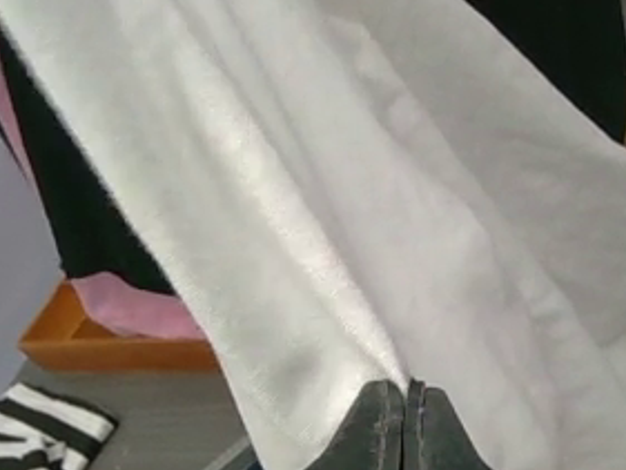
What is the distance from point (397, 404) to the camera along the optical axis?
12.9 cm

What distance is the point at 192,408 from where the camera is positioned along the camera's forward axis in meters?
0.795

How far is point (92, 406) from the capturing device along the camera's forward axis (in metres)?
0.867

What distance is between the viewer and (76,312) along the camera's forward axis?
37.89 inches

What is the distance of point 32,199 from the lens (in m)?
1.129

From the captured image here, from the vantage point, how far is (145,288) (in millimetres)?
414

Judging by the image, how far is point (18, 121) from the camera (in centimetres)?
41.0

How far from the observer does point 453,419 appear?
12.0 cm
